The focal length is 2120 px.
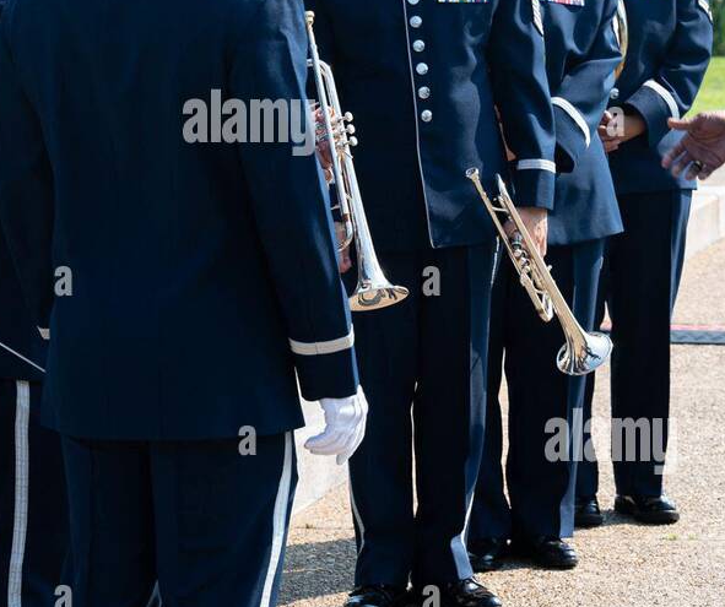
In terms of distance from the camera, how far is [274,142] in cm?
374

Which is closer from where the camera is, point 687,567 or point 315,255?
point 315,255

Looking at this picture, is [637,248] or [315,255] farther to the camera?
[637,248]

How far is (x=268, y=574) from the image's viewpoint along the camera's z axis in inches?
155

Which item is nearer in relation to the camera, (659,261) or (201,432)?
(201,432)

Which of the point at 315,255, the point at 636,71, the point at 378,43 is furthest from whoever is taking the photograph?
the point at 636,71

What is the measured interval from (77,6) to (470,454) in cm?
270

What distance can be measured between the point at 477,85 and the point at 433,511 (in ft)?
4.09

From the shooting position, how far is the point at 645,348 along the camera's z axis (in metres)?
7.35

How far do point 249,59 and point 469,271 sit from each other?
255cm

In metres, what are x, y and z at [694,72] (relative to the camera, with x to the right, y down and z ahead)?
(1.16, -0.80, 7.41)

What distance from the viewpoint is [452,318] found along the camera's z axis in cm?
620

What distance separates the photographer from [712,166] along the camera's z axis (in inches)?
225

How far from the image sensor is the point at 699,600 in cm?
618

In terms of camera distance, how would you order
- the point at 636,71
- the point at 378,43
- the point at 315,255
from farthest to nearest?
the point at 636,71, the point at 378,43, the point at 315,255

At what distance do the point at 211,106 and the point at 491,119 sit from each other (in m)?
2.58

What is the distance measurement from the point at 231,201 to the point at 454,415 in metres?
2.47

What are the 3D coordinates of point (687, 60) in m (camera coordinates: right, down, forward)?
(1.14, -0.85, 7.44)

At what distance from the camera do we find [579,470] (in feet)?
23.3

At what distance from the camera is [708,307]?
35.4ft

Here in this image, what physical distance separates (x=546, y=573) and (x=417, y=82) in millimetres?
1578

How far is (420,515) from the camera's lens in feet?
20.4

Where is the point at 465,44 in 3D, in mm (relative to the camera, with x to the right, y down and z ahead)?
(299, -748, 6121)
